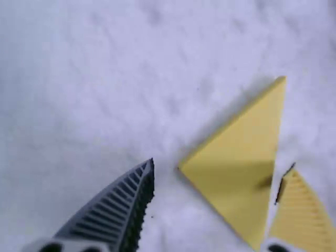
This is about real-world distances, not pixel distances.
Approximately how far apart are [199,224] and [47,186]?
0.089 m

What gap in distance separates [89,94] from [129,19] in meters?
0.043

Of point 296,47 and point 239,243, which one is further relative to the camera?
point 239,243

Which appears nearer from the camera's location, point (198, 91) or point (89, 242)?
point (89, 242)

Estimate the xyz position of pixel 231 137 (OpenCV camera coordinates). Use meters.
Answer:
(0.031, 0.005, 0.116)

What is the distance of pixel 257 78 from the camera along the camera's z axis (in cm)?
12.1

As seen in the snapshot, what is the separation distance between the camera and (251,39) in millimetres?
117

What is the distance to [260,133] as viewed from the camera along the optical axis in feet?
0.389

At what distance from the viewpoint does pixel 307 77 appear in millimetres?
120

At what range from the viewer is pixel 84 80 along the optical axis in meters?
0.123

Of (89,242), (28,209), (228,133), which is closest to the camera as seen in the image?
(89,242)

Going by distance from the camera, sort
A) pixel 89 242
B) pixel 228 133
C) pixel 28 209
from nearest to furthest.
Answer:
pixel 89 242 < pixel 228 133 < pixel 28 209

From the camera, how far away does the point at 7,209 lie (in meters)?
0.137

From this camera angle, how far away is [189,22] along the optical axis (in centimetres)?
11.7

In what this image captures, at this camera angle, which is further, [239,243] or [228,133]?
[239,243]

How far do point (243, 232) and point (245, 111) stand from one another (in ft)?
0.214

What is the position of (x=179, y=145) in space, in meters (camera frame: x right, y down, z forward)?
(0.006, 0.010, 0.128)

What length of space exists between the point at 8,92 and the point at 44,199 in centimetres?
6.2

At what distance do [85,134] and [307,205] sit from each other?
109 mm

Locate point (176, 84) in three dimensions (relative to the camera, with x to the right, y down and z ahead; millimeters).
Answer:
(5, -22, 122)

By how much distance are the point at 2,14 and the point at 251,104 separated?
134 millimetres

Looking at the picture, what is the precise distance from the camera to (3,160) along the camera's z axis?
0.434 ft

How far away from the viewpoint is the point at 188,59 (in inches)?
4.72
